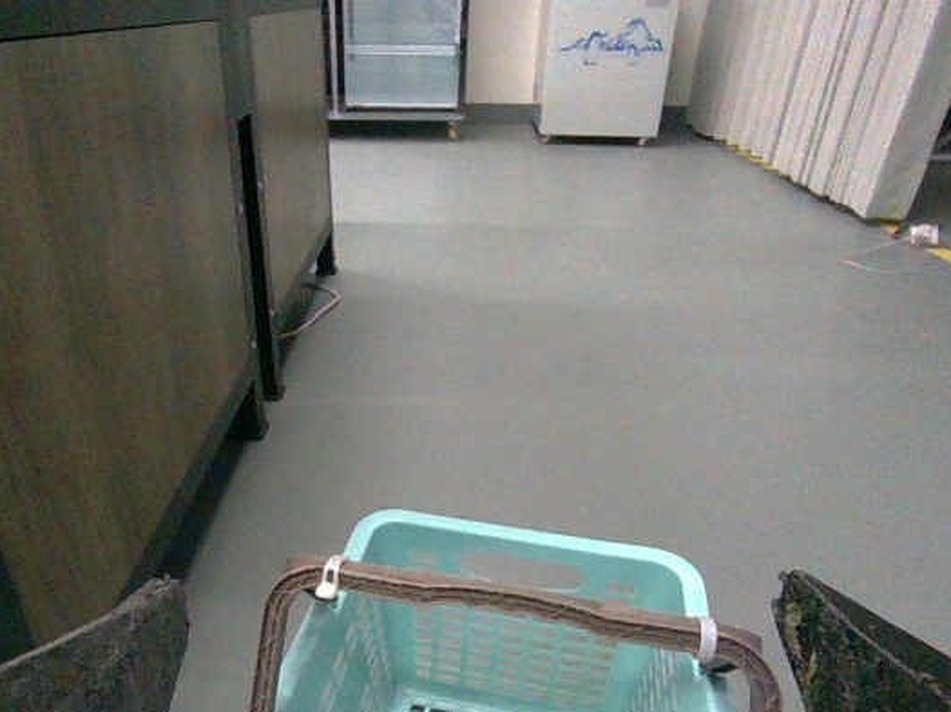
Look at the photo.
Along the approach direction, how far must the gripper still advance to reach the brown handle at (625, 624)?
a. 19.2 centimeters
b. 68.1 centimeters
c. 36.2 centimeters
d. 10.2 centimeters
a
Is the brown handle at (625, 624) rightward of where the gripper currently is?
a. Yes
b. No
a
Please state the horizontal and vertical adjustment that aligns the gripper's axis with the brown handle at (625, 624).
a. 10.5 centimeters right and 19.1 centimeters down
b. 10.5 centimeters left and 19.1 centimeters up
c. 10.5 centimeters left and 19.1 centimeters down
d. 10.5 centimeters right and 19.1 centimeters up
a
